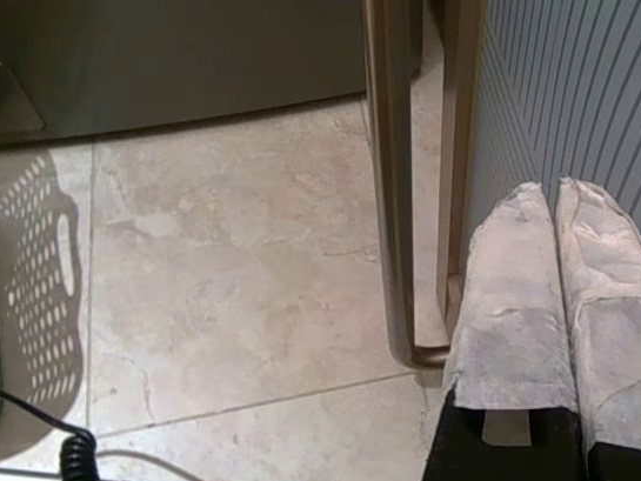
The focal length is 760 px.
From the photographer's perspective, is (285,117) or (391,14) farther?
(285,117)

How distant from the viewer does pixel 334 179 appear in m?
0.937

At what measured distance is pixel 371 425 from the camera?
0.766 meters

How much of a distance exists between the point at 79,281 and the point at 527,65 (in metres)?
0.651

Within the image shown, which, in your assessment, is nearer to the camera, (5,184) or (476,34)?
(476,34)

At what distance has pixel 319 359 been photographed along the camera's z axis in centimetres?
81.3

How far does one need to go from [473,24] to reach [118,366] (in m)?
0.563

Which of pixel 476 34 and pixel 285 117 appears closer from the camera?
pixel 476 34

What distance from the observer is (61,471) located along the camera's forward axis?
0.522 m

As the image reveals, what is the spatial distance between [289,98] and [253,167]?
96 mm

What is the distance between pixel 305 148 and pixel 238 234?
0.141 m

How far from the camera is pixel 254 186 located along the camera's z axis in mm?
942

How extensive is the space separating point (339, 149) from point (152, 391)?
35.4 cm

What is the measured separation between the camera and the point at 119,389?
82.6 centimetres

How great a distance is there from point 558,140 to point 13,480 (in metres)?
0.404

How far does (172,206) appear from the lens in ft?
3.079

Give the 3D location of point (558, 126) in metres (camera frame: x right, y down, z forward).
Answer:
(0.112, -0.055, 0.346)

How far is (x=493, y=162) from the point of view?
1.528 ft

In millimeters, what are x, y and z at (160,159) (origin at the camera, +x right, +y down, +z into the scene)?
(-184, -98, 974)

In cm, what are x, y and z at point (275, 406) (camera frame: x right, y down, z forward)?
(-4.1, 16.6, 79.2)

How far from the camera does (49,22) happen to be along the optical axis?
0.843 meters
